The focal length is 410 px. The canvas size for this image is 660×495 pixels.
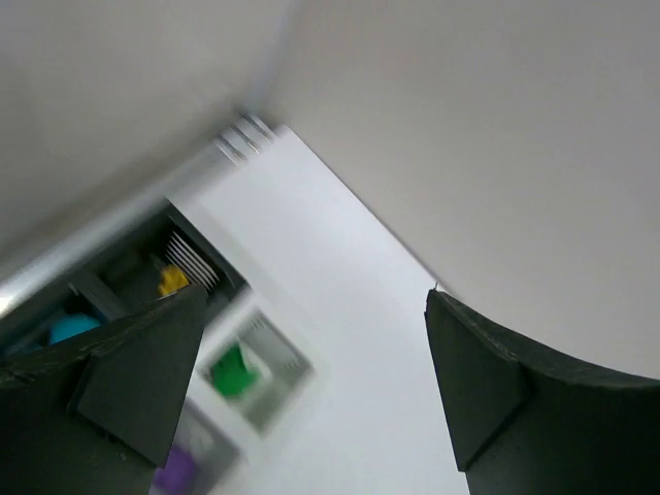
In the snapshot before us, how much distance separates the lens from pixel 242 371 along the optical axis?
41.3 cm

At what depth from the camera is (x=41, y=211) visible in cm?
37.4

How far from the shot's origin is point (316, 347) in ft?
1.69

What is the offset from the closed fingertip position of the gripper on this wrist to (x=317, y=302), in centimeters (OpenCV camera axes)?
(-1.1, 5.1, 38.7)

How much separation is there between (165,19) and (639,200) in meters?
0.47

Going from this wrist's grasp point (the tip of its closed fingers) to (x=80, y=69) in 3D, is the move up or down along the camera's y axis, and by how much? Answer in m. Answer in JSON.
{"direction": "up", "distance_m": 0.141}

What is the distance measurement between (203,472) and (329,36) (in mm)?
469

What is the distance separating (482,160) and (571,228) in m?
0.13

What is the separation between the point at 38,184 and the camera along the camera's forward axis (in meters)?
0.33

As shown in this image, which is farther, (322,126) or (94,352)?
(322,126)

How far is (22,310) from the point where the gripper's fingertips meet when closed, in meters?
0.25

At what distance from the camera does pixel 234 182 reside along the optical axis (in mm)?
538

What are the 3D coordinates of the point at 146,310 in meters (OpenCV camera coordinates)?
(-0.052, 0.017, 0.114)

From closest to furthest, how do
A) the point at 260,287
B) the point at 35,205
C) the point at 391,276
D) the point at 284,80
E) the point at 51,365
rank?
the point at 51,365 → the point at 35,205 → the point at 260,287 → the point at 284,80 → the point at 391,276

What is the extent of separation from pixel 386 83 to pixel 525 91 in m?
0.15

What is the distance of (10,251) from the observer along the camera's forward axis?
38.8 cm

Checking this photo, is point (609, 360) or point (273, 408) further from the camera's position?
point (609, 360)

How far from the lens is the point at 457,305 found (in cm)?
12.1

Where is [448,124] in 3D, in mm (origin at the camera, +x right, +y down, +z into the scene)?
(136, -146, 464)

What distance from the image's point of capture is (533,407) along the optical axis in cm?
7.0

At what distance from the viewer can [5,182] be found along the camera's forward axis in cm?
29.8

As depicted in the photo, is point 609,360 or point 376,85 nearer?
point 376,85

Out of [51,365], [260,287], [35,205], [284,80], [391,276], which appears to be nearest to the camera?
[51,365]

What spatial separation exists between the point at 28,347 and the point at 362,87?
42.8cm

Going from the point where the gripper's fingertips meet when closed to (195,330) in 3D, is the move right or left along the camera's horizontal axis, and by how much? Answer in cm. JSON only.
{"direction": "left", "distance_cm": 4.0}

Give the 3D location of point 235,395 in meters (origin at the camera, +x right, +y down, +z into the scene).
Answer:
(-0.096, 0.147, 0.411)

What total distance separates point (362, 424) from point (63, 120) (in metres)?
0.45
